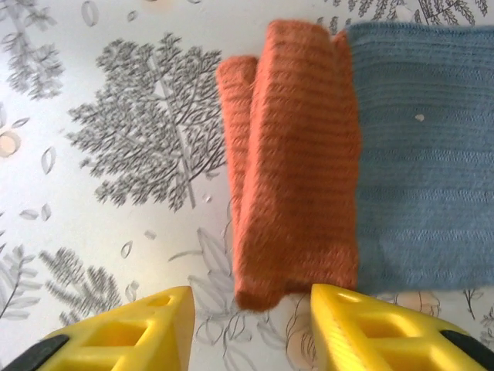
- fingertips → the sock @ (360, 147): 6.1 centimetres
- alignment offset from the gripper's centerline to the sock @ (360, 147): right: 3.7 centimetres, then up: 4.0 centimetres
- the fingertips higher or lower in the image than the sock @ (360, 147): lower
